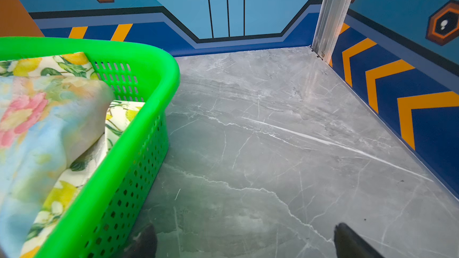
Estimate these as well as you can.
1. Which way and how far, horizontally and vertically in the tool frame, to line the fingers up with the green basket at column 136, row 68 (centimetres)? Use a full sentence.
To center the green basket at column 136, row 68 on the tool axis, the gripper moves 11.1 cm left and 5.8 cm up.
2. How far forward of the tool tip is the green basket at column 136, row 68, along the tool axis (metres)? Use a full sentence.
Moving straight along its axis, the tool tip reaches the level of the green basket at column 136, row 68 after 0.135 m.
